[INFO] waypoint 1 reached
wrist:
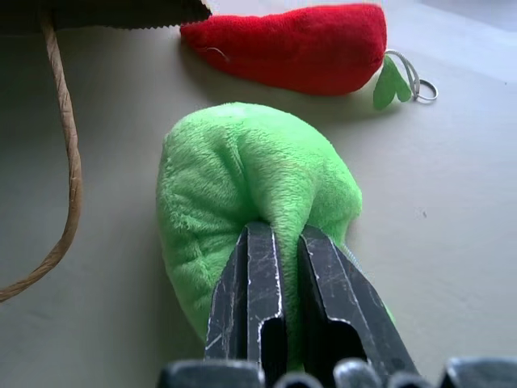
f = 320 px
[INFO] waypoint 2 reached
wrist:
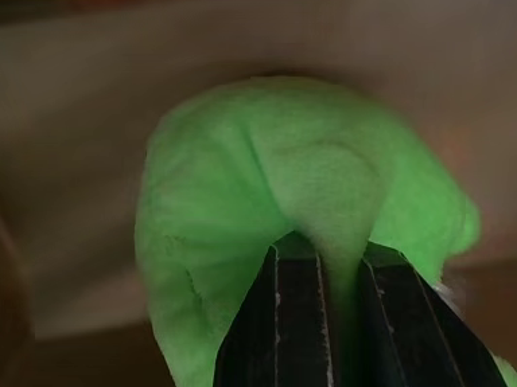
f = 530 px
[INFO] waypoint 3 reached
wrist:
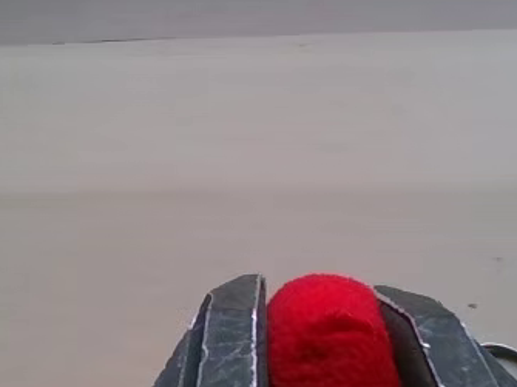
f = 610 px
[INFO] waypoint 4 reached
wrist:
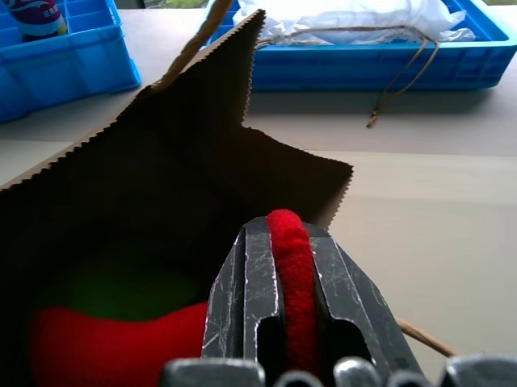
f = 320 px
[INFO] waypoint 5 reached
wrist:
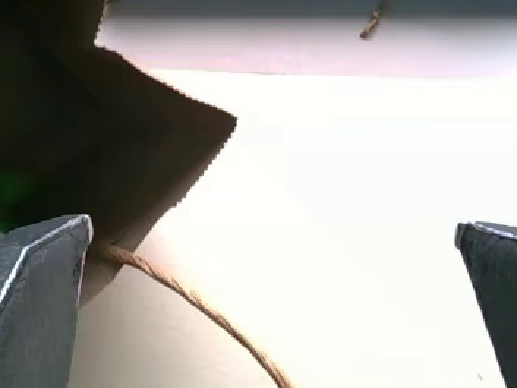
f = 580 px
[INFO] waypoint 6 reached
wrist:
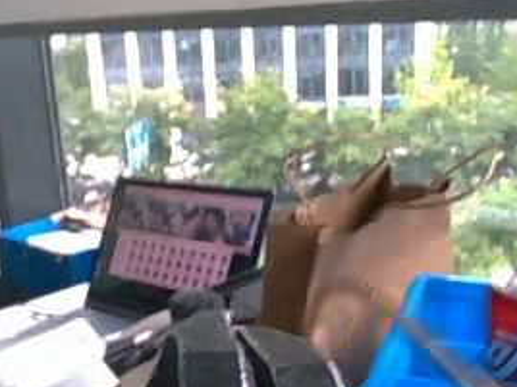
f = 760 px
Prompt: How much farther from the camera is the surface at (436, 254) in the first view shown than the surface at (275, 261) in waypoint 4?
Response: 7.6 centimeters

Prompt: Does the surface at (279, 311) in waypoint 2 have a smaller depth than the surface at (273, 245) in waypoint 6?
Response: Yes

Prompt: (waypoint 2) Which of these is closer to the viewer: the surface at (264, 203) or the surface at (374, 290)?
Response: The surface at (374, 290)

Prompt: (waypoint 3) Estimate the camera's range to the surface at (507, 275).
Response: 11.7 centimeters

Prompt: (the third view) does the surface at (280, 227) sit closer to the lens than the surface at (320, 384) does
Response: No

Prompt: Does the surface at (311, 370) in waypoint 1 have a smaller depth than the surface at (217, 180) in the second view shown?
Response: Yes

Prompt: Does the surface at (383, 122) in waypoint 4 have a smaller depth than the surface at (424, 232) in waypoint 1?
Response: No

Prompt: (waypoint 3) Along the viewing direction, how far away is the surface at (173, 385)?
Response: 6.7 centimeters

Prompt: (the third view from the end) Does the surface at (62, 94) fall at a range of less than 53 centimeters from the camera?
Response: Yes

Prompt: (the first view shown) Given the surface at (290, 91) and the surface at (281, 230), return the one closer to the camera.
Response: The surface at (281, 230)

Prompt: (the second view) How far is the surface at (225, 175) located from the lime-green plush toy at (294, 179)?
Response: 1.5 centimeters

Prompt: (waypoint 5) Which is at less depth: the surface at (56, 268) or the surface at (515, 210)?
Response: The surface at (56, 268)

